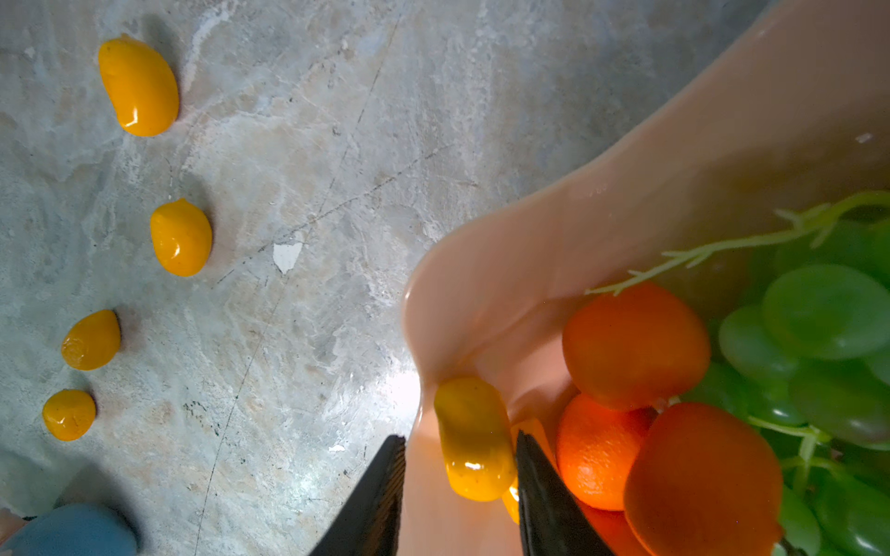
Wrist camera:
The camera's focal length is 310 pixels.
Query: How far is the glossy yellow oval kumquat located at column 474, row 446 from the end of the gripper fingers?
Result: approx. 0.007 m
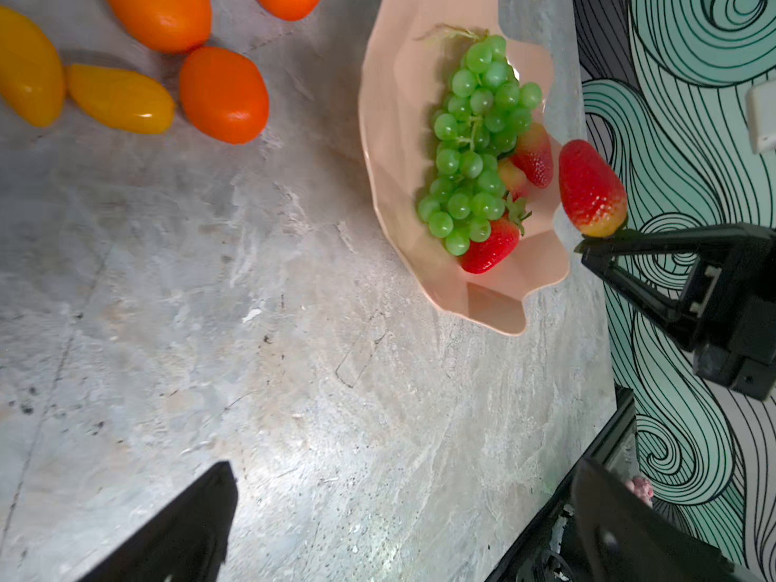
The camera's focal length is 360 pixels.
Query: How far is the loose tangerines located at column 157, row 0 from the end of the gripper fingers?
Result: approx. 0.206 m
